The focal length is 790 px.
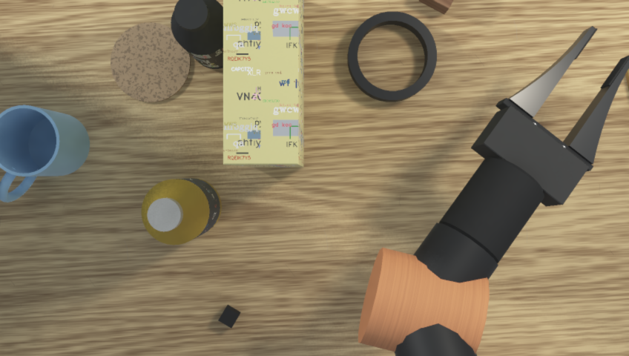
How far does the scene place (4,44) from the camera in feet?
2.884

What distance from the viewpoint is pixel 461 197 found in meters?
0.709

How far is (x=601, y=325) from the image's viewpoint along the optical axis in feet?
2.891

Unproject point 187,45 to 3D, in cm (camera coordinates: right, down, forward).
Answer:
(-12.1, -12.6, 75.0)

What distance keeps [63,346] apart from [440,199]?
1.481 feet

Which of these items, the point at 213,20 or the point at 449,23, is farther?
the point at 449,23

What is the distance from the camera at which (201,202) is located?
75.6 centimetres

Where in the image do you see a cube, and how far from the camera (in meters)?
[229,316], 0.864 meters

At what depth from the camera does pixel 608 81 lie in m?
0.742

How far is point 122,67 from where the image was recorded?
875 mm

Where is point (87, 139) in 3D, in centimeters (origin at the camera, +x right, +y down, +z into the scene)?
(-25.0, -4.2, 87.3)

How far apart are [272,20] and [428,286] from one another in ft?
0.845

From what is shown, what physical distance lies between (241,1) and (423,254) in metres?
0.270

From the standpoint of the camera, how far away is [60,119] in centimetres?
80.6

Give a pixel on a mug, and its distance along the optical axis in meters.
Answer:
[38,146], 0.876 meters

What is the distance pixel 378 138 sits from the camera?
880 mm

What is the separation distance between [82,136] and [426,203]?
384 mm

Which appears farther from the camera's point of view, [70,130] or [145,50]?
[145,50]

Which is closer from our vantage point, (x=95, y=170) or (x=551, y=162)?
(x=551, y=162)
